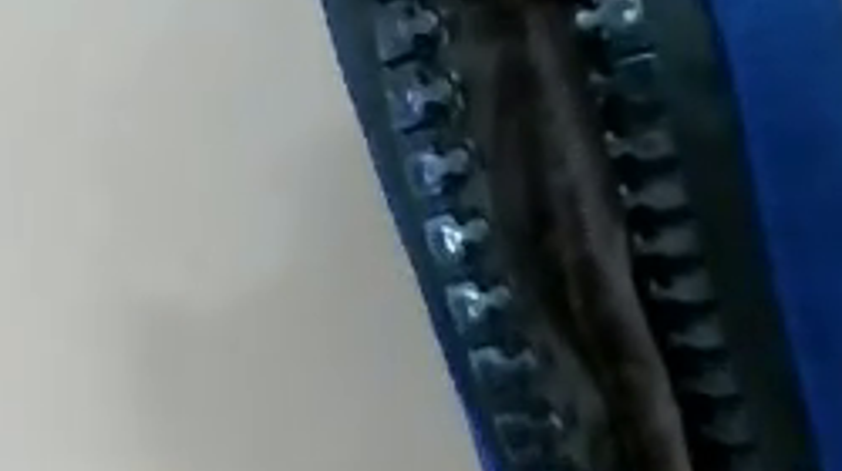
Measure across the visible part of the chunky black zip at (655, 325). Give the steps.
Actual size ≈ 3.9 cm
Edge pixels: (462, 391), (768, 288)
Size in pixels = √((768 − 462)² + (391 − 288)²) = 323 px
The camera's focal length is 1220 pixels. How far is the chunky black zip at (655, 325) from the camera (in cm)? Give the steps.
Depth = focal length × actual size / size in pixels = 1220 × 3.9 / 323 = 14.7 cm
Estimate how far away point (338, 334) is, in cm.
24.3
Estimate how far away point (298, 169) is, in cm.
23.7
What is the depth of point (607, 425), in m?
0.14
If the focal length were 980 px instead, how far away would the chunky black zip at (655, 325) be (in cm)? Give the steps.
Depth = focal length × actual size / size in pixels = 980 × 3.9 / 323 = 11.8 cm
